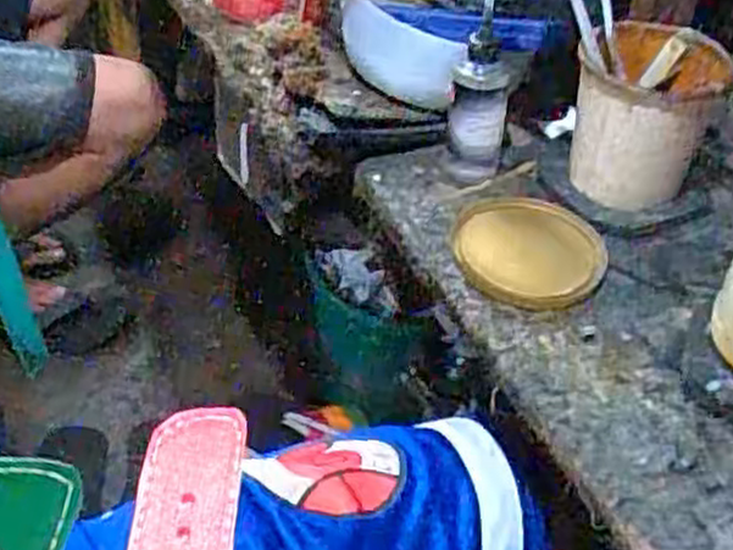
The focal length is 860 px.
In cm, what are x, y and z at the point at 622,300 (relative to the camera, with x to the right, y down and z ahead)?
(15.7, 1.4, 54.9)

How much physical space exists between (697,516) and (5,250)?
0.930 metres

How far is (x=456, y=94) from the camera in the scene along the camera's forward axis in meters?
0.603

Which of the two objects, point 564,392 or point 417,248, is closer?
point 564,392

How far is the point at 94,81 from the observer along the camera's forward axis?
0.952m

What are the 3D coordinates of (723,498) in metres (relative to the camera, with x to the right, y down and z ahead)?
(0.174, 0.107, 0.448)

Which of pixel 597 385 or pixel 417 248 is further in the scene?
pixel 417 248

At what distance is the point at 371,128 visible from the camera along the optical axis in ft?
2.090

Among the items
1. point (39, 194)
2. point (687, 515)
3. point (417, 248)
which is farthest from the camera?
point (39, 194)

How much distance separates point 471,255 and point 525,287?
4.1cm

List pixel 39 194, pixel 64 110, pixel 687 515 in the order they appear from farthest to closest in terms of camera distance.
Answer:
pixel 39 194 → pixel 64 110 → pixel 687 515

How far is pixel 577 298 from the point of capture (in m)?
0.545

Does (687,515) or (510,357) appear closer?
(687,515)

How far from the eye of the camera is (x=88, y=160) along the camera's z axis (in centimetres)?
100.7

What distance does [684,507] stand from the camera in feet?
1.468

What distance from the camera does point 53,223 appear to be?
3.557 feet

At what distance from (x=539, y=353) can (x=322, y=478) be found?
0.146 meters

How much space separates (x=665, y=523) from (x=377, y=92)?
1.195ft

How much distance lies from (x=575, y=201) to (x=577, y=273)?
0.072 m

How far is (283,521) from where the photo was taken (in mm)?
470

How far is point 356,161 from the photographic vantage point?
654 mm

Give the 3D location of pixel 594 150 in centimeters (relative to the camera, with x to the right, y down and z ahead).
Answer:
(15.0, -8.4, 57.6)

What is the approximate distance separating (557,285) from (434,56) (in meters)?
0.196
